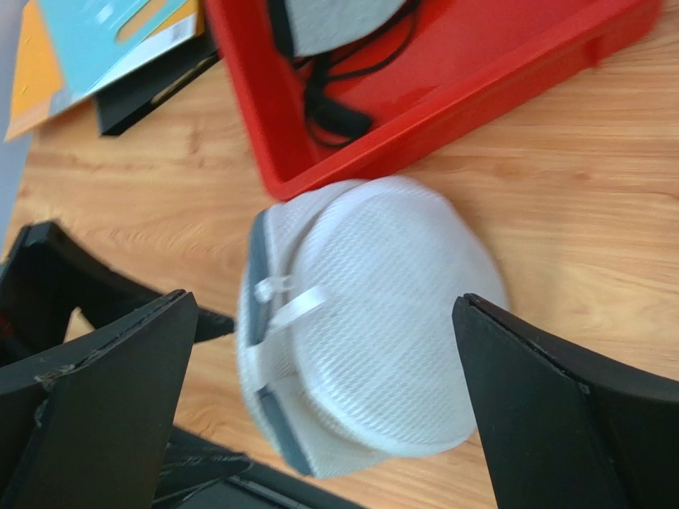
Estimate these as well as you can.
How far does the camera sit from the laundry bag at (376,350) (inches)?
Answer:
9.8
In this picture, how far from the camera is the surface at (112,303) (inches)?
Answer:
9.9
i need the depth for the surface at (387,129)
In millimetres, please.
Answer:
296
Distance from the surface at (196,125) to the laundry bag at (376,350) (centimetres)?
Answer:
35.1
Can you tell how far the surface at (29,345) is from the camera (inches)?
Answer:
8.1
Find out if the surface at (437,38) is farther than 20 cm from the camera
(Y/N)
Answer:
Y
